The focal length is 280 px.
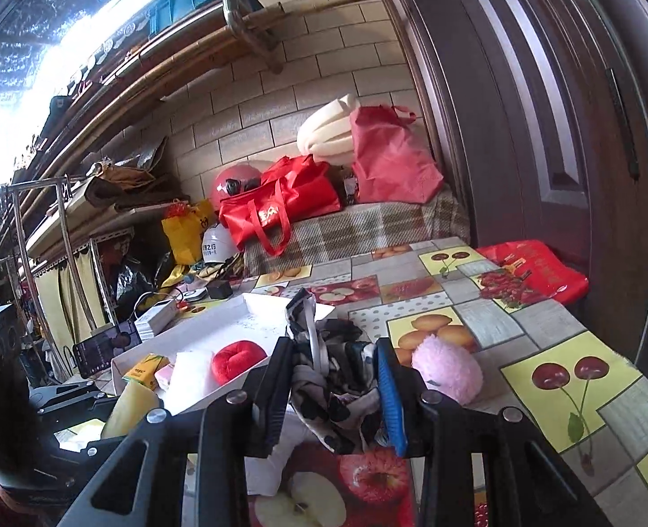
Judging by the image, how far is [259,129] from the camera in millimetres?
1141

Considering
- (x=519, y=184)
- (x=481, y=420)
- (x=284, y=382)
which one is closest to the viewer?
(x=481, y=420)

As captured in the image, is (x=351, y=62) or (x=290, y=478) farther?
(x=351, y=62)

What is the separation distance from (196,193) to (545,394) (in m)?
1.460

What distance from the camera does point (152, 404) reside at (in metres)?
0.147

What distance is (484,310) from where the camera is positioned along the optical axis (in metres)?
0.322

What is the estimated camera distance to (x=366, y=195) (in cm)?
84.5

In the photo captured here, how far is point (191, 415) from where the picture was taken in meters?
0.070

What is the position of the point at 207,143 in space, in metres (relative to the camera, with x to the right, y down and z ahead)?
(-0.575, -0.591, 1.191)

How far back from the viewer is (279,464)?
166 millimetres

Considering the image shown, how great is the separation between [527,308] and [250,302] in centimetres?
47.8

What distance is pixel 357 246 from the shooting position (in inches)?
33.50

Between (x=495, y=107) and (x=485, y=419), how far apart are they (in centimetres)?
91.2

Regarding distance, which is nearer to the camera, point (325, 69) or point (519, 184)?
point (519, 184)

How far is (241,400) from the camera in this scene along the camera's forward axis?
0.250ft

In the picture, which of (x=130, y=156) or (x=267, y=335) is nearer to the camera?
(x=267, y=335)

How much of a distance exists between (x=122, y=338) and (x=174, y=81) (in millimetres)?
1209

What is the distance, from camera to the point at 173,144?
3.988 ft

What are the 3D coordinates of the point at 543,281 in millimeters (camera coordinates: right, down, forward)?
(521, 38, 505)

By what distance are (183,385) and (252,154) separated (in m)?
1.126

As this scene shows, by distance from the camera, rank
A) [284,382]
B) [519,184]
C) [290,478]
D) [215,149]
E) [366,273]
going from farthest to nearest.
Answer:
[215,149], [519,184], [366,273], [290,478], [284,382]

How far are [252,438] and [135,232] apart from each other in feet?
5.040

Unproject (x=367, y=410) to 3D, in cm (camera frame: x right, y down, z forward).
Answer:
(1.7, 5.8, 9.8)
